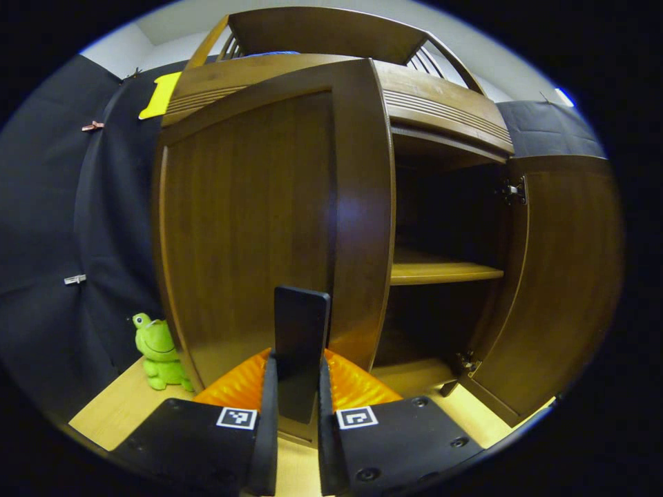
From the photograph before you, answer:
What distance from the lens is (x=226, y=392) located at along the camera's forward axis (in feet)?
0.237

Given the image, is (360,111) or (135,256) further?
(135,256)

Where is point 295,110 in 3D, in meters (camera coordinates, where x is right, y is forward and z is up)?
(-0.020, 0.127, 0.111)

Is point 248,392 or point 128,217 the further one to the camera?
point 128,217

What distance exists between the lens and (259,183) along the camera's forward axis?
14.7cm

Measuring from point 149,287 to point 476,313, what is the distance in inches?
39.04

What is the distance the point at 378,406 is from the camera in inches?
2.58

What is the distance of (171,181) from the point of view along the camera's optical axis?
19.4cm

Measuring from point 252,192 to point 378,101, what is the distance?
11.3 centimetres

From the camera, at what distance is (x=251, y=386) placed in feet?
0.265

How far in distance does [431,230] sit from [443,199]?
0.108m

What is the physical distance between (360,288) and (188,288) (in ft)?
0.637

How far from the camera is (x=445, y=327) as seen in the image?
460mm

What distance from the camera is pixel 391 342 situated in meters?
0.548

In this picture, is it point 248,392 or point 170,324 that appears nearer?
point 248,392

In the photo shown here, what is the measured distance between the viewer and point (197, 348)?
226 mm

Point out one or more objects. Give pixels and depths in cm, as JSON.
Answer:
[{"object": "green frog toy", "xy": [157, 348], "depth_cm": 31.9}]

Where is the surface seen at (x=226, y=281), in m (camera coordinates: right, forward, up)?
(-0.091, 0.174, -0.033)
